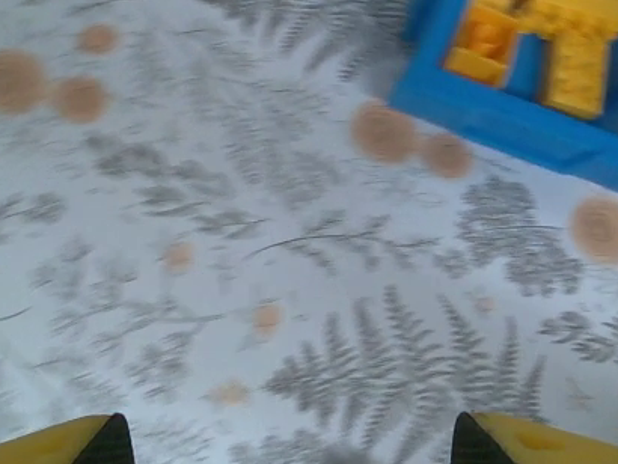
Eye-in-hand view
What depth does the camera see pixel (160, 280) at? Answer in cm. approx. 31.0 centimeters
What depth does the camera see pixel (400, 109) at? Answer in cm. approx. 33.5 centimeters
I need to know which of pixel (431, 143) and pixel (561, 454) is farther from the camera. pixel (431, 143)
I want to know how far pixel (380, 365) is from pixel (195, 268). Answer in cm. approx. 11.3 centimeters
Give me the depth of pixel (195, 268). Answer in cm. approx. 31.5 centimeters
